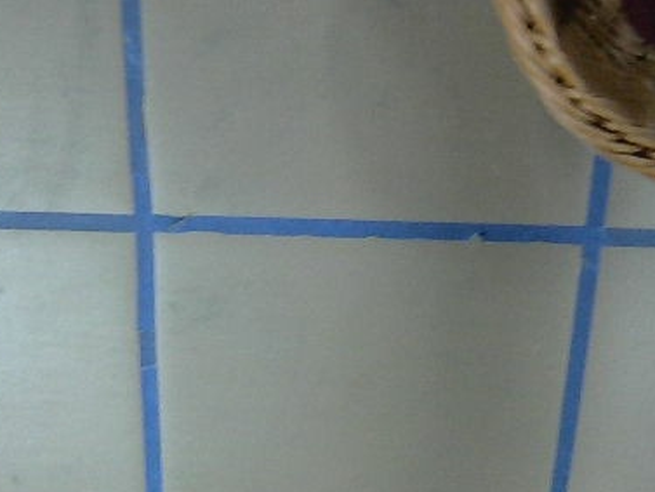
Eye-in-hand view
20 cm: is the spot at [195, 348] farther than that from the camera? yes
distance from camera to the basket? 33.7 cm
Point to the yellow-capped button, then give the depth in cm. I don't see any yellow-capped button in this image.
